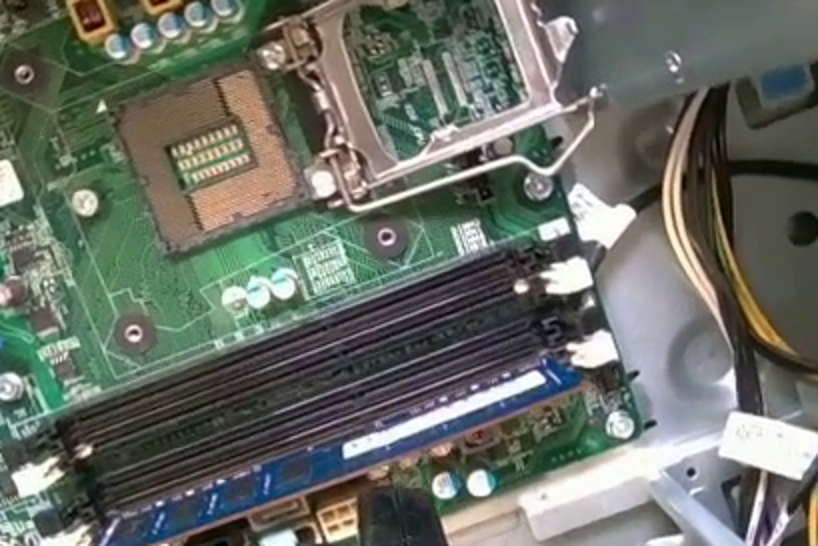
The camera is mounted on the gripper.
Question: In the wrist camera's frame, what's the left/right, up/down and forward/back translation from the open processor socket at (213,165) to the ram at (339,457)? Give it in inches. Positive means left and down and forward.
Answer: (-1.3, +3.0, -0.4)

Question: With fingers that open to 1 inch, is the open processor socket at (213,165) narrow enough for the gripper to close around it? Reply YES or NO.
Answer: NO

